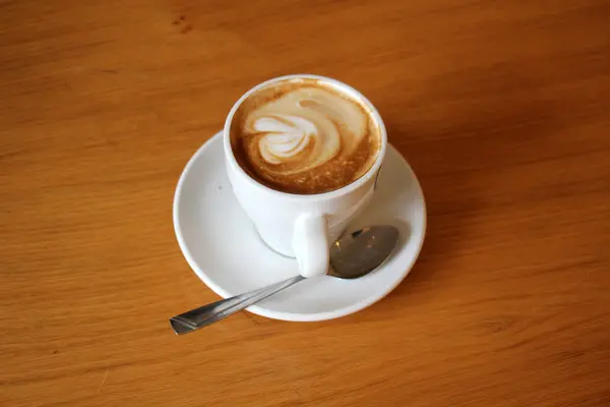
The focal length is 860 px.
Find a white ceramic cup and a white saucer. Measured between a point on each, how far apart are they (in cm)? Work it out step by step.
White ceramic cup: at (300, 211), depth ≈ 43.9 cm
White saucer: at (259, 266), depth ≈ 48.3 cm
Gap in the image plane ≈ 3.9 cm
Depth gap = 48.3 − 43.9 = 4.4 cm
Total distance = √(gap in the image plane² + depth gap²) = √(3.9² + 4.4²) = 5.9 cm
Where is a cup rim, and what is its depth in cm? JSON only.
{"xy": [310, 195], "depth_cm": 43.4}
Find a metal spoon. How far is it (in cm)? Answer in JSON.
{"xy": [343, 266], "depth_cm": 47.9}
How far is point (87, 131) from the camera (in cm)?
53.9
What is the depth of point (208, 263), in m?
0.47
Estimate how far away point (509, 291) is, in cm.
47.7
